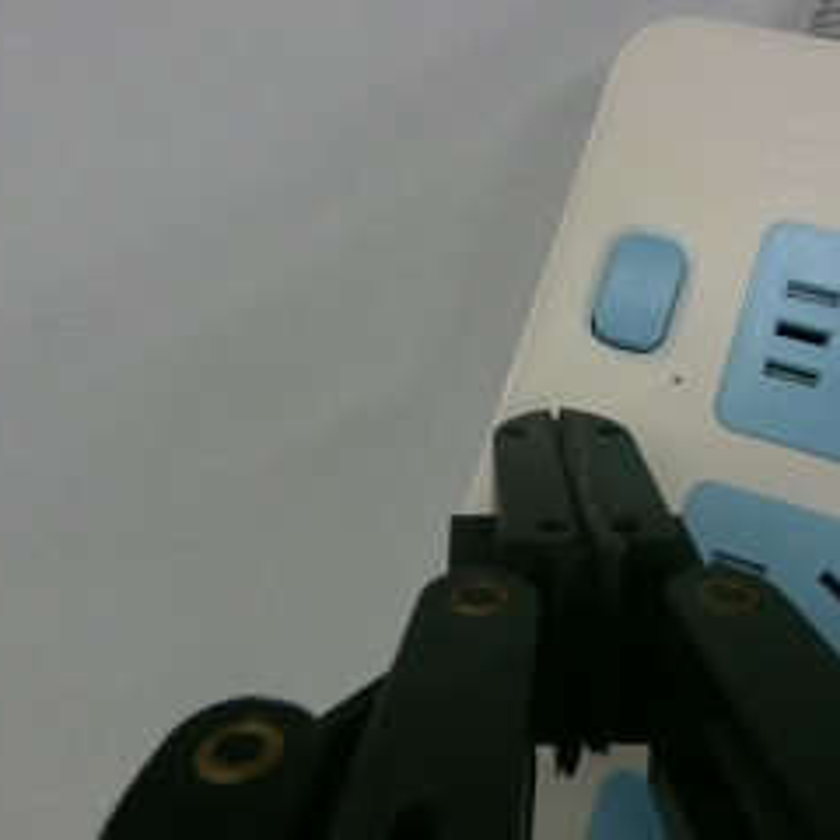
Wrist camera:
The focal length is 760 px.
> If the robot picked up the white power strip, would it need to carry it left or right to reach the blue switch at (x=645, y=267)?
left
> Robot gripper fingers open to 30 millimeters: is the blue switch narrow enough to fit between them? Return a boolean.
true
